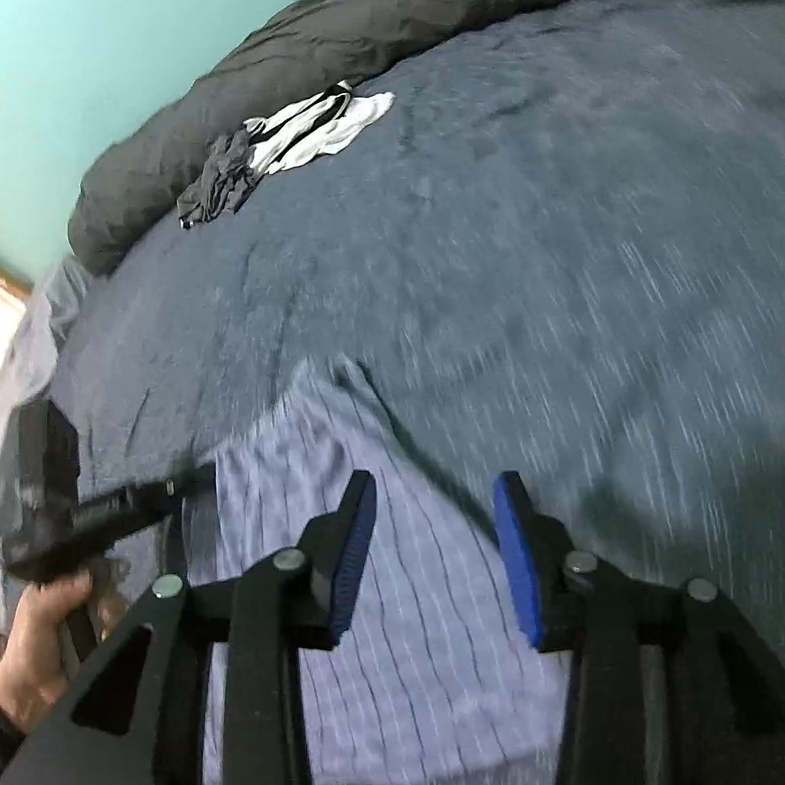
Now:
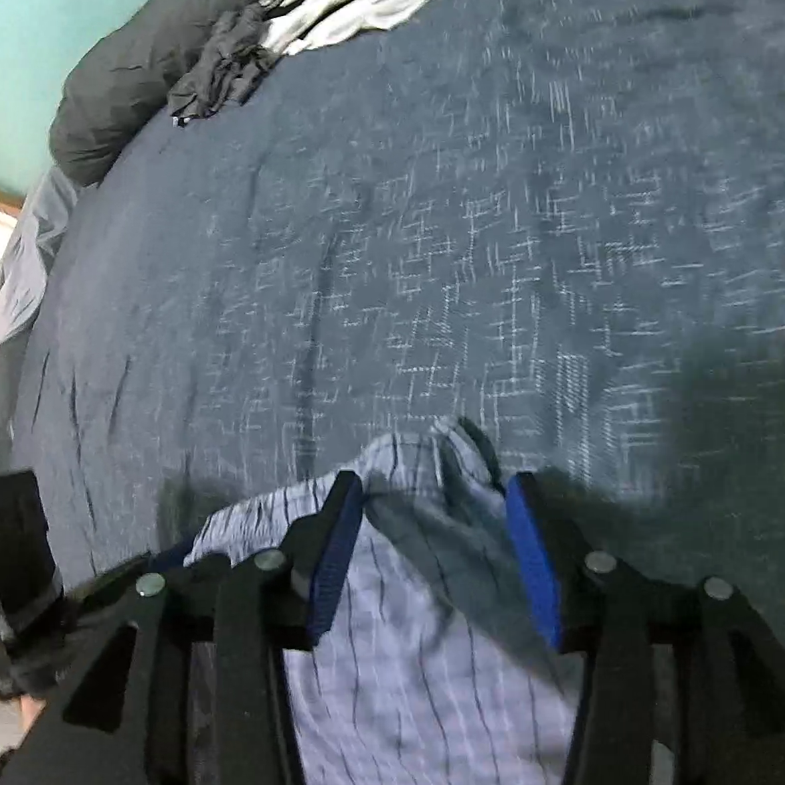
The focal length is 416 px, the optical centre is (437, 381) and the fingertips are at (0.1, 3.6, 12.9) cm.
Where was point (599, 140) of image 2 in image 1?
[442, 208]
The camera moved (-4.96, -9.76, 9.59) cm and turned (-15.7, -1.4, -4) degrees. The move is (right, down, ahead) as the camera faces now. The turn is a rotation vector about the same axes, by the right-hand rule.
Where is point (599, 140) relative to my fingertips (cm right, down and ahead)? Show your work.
Same point in image 1: (442, 208)
Lens distortion: too large to triangulate
Depth ≈ 14.9 cm
Right of the camera ≈ 7.1 cm
Down from the camera ≈ -10.6 cm
From the fingertips = (right, down, depth) − fingertips = (7.1, -10.6, 14.9) − (0.1, 3.6, 12.9) = (7.0, -14.2, 2.0) cm
Would the fingertips close on that exact spot? no
